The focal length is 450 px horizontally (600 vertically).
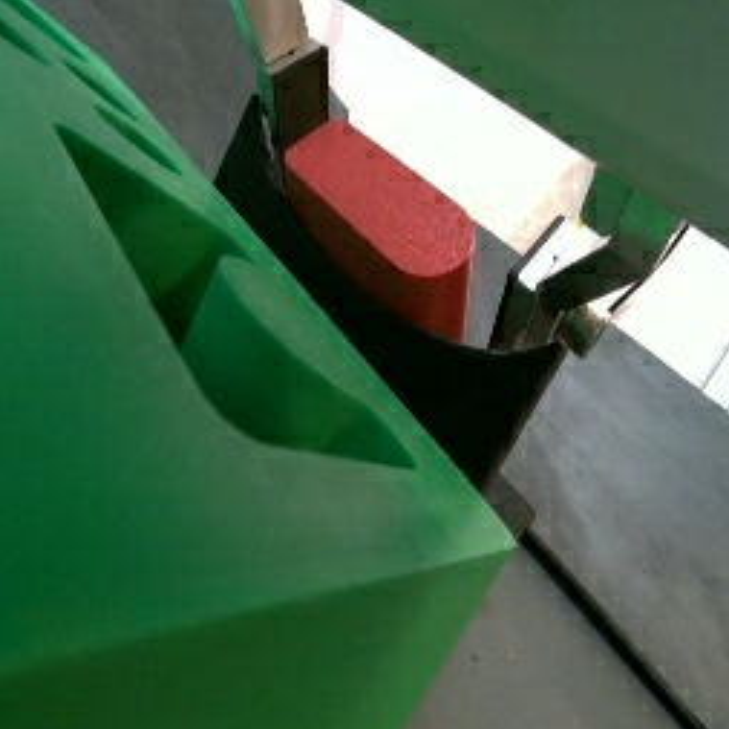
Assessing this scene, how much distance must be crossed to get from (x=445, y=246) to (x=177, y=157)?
7.7 cm

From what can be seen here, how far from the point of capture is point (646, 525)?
0.303 metres

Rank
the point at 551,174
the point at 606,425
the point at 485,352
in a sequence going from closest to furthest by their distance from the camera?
1. the point at 485,352
2. the point at 606,425
3. the point at 551,174

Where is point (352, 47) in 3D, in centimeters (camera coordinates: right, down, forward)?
(-1.9, -40.0, 75.7)

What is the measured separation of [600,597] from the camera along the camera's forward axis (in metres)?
0.275

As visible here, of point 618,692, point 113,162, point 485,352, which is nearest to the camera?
point 113,162

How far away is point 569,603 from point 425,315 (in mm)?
225

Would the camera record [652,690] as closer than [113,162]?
No

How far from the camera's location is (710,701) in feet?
0.814

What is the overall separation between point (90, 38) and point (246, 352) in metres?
0.342

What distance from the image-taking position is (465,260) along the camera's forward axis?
109 mm

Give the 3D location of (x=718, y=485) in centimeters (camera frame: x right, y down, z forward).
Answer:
(25.3, 6.5, 32.2)

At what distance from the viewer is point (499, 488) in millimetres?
189

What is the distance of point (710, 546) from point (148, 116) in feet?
1.204

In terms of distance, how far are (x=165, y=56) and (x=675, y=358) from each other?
0.528 m

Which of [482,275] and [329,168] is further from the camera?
[482,275]

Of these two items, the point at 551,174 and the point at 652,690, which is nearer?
the point at 652,690

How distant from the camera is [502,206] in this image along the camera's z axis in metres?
0.581

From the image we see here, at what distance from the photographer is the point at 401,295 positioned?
111mm

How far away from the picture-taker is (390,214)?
0.388 feet

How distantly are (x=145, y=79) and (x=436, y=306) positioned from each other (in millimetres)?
336

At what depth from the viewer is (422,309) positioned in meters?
0.111

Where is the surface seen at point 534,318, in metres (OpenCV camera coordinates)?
(0.037, -0.007, 0.098)
